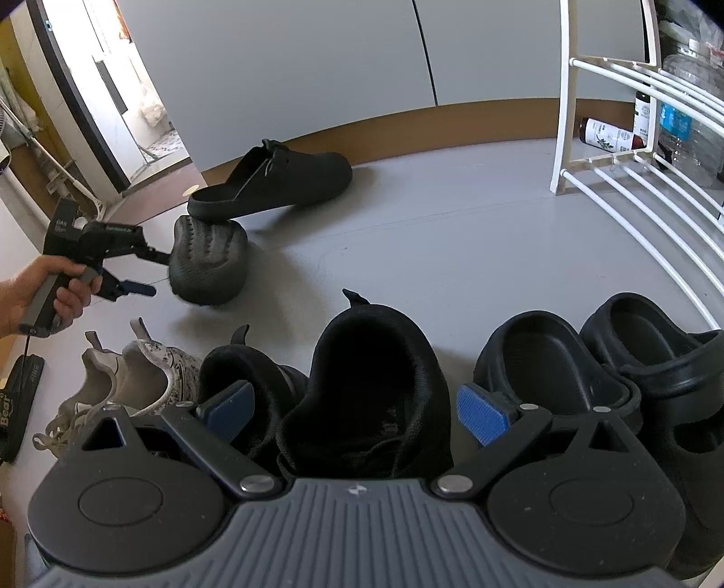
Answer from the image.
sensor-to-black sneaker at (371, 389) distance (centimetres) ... 25
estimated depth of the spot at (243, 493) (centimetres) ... 5
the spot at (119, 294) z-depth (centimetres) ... 40
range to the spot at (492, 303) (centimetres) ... 34
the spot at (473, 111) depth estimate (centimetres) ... 52
